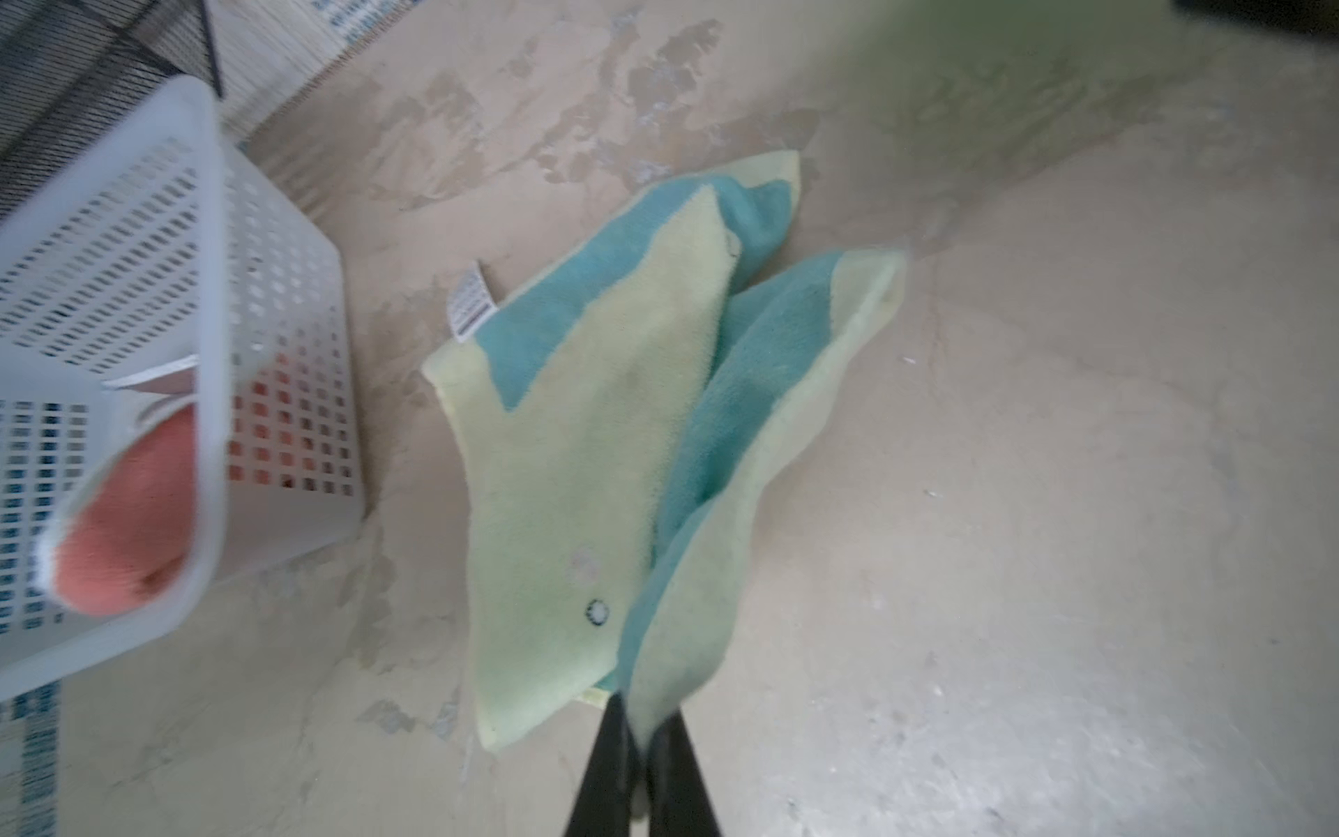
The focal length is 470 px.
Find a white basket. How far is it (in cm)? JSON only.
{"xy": [160, 257], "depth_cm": 31.9}
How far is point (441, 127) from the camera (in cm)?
32.9
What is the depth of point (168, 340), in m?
0.371
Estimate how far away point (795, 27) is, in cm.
24.8
